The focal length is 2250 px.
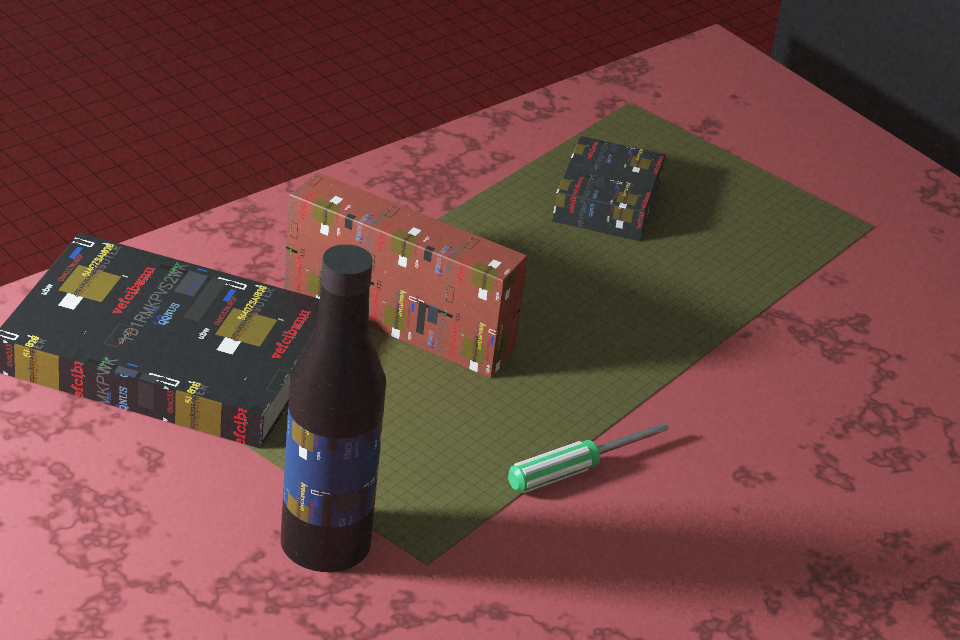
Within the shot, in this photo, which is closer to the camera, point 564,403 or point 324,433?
point 324,433

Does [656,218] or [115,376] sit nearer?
[115,376]

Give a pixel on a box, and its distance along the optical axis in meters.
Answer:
[608,188], 1.794 meters

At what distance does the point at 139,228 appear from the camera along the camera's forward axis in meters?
3.014

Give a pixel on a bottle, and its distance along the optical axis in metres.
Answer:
[334, 424], 1.384 metres

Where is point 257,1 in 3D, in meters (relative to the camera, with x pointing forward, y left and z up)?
(3.521, 0.349, 0.499)

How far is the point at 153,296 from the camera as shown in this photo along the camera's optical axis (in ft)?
5.324

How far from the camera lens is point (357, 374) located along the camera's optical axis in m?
1.373

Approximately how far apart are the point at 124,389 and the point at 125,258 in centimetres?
13.7

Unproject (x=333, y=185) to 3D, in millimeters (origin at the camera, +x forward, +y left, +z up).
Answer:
(1653, 108, 99)

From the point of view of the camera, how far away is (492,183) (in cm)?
183.7

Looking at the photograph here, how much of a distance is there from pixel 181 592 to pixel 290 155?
1804mm

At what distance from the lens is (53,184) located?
121.06 inches

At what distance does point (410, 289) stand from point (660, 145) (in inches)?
14.45

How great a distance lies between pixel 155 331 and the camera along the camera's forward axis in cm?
159.1

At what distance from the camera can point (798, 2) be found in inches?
84.17

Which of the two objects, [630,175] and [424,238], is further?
[630,175]

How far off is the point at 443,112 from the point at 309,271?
1674 millimetres

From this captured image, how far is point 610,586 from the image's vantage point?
1476mm
